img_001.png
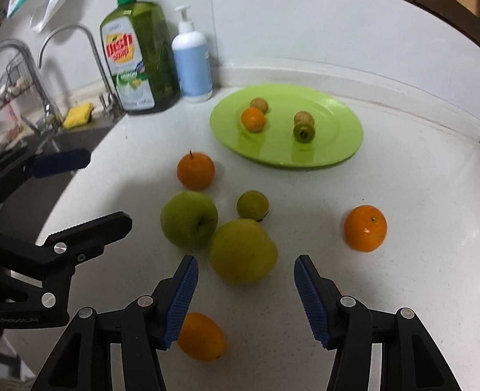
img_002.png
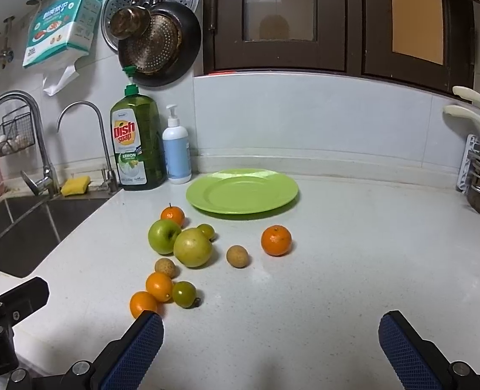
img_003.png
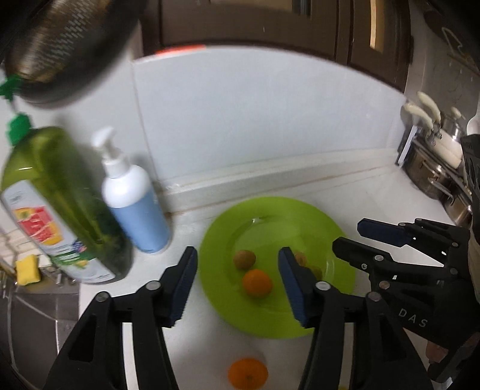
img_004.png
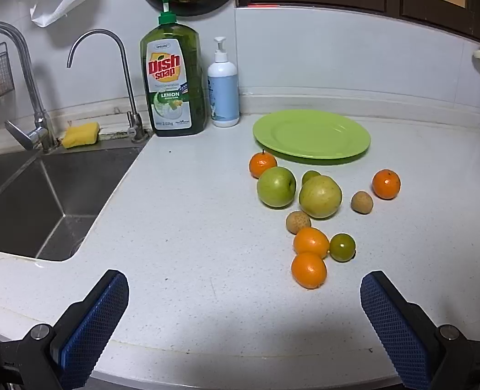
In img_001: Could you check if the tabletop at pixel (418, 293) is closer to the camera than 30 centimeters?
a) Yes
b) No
a)
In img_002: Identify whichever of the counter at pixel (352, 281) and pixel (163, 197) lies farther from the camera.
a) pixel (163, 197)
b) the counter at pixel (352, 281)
a)
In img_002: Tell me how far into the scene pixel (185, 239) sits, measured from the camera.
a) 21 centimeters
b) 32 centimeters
b)
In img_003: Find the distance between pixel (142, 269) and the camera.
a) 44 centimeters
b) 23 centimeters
b)
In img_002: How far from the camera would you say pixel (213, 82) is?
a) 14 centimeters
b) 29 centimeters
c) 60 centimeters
c)
